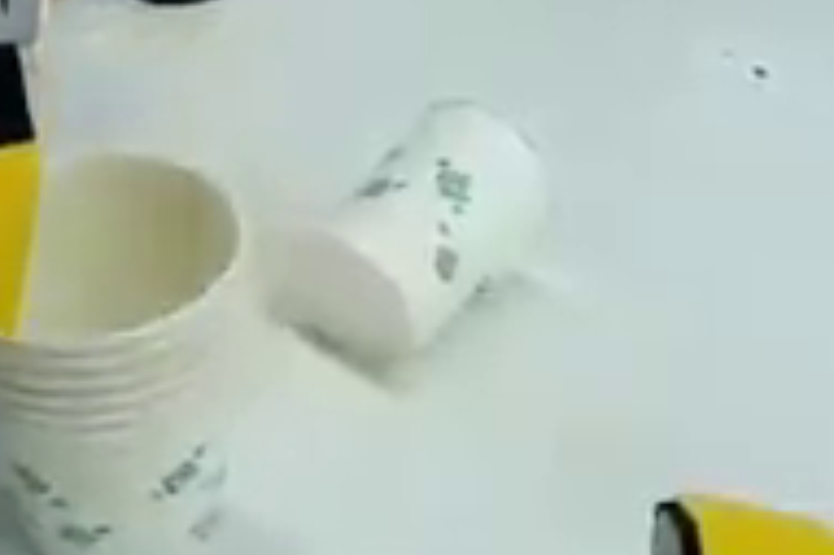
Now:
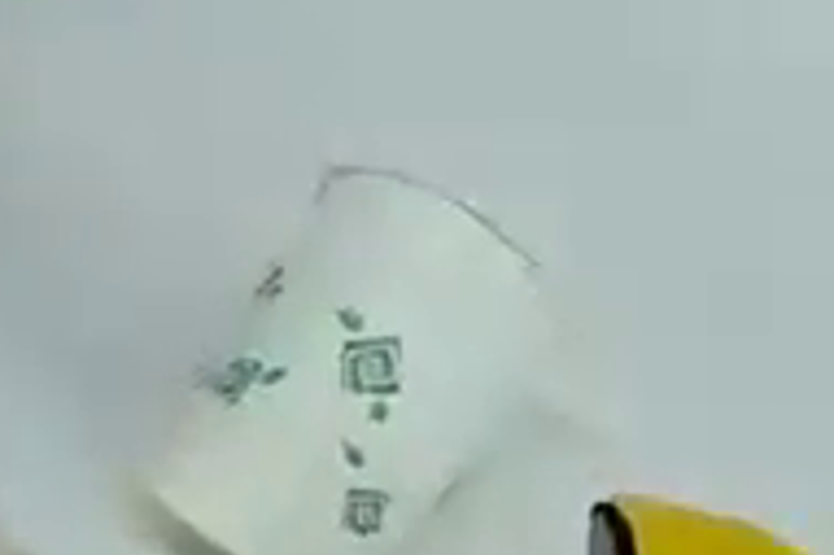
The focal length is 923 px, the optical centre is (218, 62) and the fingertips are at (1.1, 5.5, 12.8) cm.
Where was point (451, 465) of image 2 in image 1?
[488, 273]
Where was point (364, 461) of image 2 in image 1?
[448, 232]
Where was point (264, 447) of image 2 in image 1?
[390, 218]
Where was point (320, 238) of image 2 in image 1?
[429, 128]
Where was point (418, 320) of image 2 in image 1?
[481, 170]
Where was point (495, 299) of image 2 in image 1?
[524, 175]
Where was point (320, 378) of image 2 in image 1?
[424, 188]
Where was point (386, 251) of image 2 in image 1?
[468, 138]
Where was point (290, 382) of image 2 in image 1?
[407, 189]
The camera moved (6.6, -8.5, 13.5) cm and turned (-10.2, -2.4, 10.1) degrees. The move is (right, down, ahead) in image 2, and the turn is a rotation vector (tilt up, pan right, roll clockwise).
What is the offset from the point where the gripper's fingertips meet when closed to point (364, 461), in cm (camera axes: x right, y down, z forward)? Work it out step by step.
Same point in image 1: (448, 232)
Lens distortion: noticeable, but triangulation still works here
Without the rotation = (448, 232) rotated by (10.2, 2.4, -10.1) degrees = (498, 22)
Parallax in y = 22 - 461 = -439 px
Pixels from centre = 22 - 62 = -40 px
Depth = (focal length * move down - pixels from centre * move ahead) / parallax = (923 * (-8.5) - (-40) * 13.5) / (-439) = (-7845.5 - (-540)) / (-439) = -7305.5 / (-439) = 16.6 cm
Right of the camera ≈ 2.9 cm
Down from the camera ≈ 7.8 cm
Offset = (right, down, depth) - fingertips = (2.9, 7.8, 16.6) - (1.1, 5.5, 12.8) = (1.8, 2.3, 3.8) cm
Between the fingers? no
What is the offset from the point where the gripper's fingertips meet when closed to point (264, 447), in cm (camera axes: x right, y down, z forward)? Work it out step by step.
Same point in image 1: (390, 218)
Lens distortion: noticeable, but triangulation still works here
Without the rotation = (390, 218) rotated by (10.2, 2.4, -10.1) degrees = (438, 18)
Parallax in y = 18 - 447 = -429 px
Pixels from centre = 18 - 62 = -44 px
Depth = (focal length * move down - pixels from centre * move ahead) / parallax = (923 * (-8.5) - (-44) * 13.5) / (-429) = (-7845.5 - (-594)) / (-429) = -7251.5 / (-429) = 16.9 cm
Right of the camera ≈ 0.9 cm
Down from the camera ≈ 7.5 cm
Offset = (right, down, depth) - fingertips = (0.9, 7.5, 16.9) - (1.1, 5.5, 12.8) = (-0.2, 2.0, 4.1) cm
Between the fingers? no
